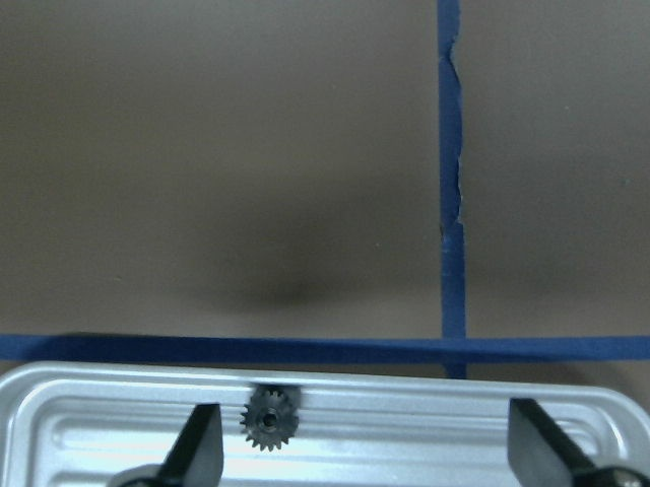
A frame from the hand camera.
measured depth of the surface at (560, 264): 19.6 cm
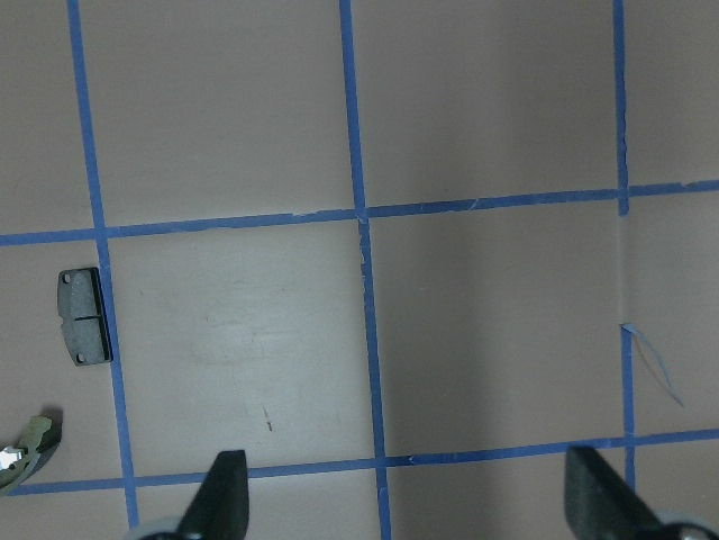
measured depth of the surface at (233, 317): 48.3 cm
